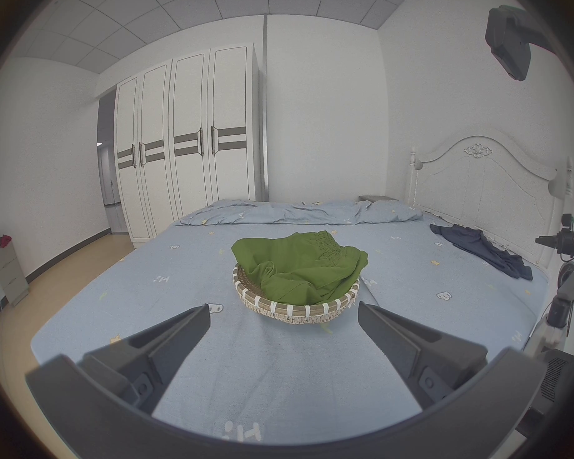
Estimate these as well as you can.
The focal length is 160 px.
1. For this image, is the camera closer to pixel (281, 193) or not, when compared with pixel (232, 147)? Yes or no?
No.
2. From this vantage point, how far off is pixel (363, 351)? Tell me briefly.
The camera is separated from pixel (363, 351) by 230 mm.
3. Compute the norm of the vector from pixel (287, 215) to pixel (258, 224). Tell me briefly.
Between pixel (287, 215) and pixel (258, 224), the distance is 174 mm.
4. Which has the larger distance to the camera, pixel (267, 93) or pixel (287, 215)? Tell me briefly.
Between pixel (267, 93) and pixel (287, 215), the object deeper in the scene is pixel (267, 93).
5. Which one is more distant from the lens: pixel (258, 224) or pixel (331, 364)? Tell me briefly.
When pixel (258, 224) and pixel (331, 364) are compared by camera distance, the farther is pixel (258, 224).
